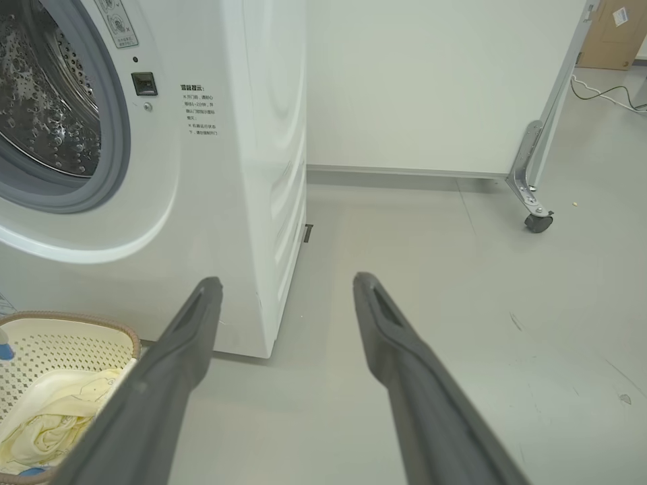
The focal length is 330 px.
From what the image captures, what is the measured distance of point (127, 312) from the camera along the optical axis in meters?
0.512

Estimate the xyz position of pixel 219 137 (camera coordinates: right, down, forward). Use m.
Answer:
(-0.097, -0.098, 0.306)

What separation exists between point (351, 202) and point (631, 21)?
2.327m

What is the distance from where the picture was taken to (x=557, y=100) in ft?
2.795

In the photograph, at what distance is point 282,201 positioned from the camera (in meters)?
0.523

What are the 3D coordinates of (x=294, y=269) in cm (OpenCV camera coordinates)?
(-6.5, 6.2, 75.9)

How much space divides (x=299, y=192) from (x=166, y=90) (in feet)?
1.347

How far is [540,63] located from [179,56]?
33.33 inches

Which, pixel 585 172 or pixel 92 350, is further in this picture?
pixel 585 172

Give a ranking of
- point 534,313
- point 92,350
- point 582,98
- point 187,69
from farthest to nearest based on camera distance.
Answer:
1. point 582,98
2. point 534,313
3. point 92,350
4. point 187,69

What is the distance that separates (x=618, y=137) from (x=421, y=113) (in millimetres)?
977

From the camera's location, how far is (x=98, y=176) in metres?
0.367

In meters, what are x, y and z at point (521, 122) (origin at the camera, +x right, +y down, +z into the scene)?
(0.490, -0.298, 0.881)

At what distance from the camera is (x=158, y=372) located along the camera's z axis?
0.069 m

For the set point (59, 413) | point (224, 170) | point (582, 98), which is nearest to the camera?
point (224, 170)

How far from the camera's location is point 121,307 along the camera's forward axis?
506 millimetres

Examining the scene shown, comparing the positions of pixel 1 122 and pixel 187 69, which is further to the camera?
pixel 1 122

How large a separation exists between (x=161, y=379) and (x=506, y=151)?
1037 mm

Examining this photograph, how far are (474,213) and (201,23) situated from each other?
2.797 feet

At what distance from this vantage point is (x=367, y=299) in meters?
0.106

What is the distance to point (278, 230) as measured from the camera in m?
0.516

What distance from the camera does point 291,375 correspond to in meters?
0.560
